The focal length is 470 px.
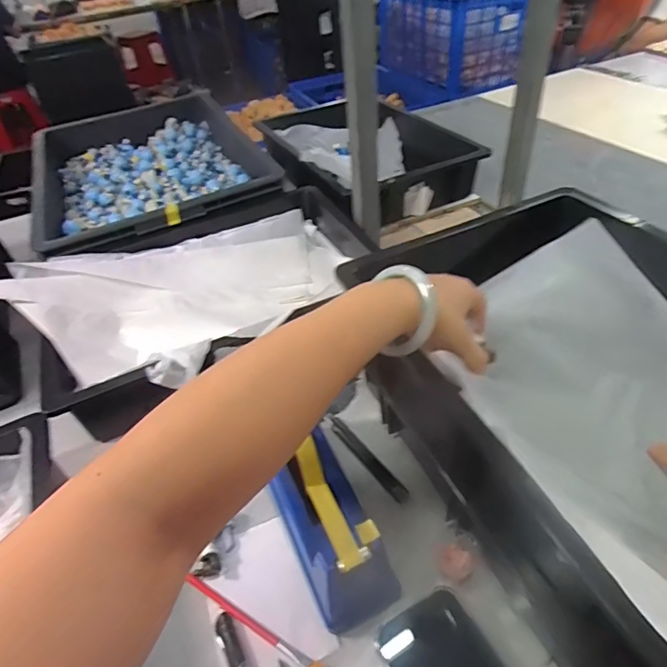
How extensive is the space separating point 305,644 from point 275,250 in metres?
0.527

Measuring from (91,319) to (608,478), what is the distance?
0.606 metres

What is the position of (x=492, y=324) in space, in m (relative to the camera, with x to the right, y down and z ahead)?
(0.163, -0.009, 0.479)

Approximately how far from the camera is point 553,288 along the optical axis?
1.640 feet

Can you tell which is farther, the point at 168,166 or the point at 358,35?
the point at 168,166

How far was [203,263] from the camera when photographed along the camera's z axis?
0.710 metres

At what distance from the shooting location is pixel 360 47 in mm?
541

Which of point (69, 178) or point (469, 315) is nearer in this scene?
point (469, 315)

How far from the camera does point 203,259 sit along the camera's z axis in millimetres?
717

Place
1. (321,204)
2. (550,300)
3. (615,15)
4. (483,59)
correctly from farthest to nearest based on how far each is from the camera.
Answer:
(483,59)
(615,15)
(321,204)
(550,300)

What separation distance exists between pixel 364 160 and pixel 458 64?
75.67 inches

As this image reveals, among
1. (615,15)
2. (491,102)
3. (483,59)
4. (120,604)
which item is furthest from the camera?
(483,59)

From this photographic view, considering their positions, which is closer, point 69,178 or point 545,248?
point 545,248

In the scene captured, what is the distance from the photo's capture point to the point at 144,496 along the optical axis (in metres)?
0.200

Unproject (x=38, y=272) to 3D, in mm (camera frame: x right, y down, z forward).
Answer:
(-390, -81, 618)

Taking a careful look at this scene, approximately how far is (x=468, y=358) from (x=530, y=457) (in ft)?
0.322

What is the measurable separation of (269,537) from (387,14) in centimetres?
256.1

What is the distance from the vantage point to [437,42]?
2.202m

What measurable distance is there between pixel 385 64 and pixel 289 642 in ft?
8.974

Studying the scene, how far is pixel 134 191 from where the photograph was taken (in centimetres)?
90.7

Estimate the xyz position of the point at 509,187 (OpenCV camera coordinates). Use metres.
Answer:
(0.292, -0.242, 0.772)

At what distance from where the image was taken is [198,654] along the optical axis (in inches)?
15.13

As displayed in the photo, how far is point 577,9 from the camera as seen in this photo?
4.774 ft
